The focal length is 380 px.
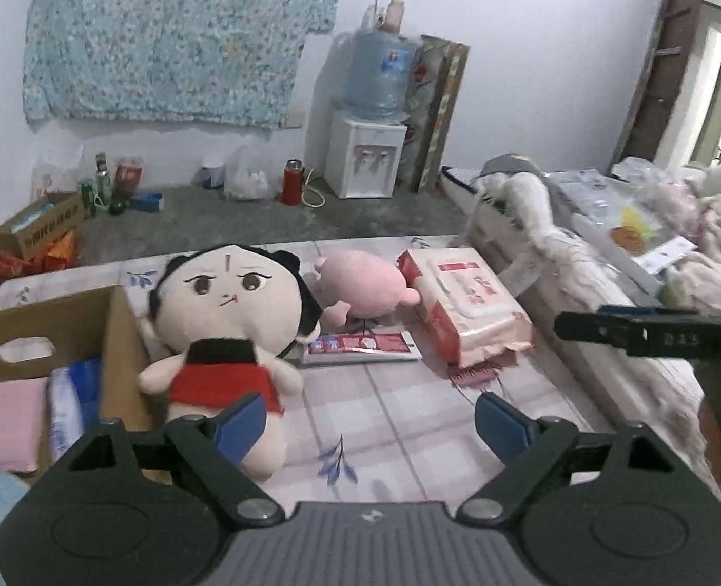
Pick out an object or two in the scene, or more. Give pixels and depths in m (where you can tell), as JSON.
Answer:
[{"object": "pink cloth", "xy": [11, 423]}, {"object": "blue-white pack", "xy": [73, 405], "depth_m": 0.267}, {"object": "pink plush", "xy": [365, 283], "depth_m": 0.420}, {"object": "small carton", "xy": [34, 221]}, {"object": "water dispenser", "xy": [368, 127]}, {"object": "doll", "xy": [232, 324], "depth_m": 0.309}]

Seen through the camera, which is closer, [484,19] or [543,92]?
[484,19]

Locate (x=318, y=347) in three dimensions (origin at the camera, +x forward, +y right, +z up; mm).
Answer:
(393, -43, -56)

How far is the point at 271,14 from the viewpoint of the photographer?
126.9 cm

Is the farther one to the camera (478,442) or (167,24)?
(167,24)

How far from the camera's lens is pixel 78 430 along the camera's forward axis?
0.821 feet

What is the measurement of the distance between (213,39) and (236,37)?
0.323ft

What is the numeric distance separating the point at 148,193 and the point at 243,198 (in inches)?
17.33

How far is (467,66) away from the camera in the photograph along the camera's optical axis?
1.634 m

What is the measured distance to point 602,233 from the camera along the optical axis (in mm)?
505

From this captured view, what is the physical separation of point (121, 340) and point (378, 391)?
25.3cm

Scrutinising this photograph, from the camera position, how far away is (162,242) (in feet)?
4.168

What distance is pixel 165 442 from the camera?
8.3cm

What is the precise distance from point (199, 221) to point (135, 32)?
0.895 metres

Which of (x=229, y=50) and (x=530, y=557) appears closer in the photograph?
(x=530, y=557)

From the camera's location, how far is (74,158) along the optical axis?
48.49 inches

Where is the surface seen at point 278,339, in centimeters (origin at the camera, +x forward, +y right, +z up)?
(32.7, -7.1, -4.0)

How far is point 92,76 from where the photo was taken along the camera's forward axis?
1115mm
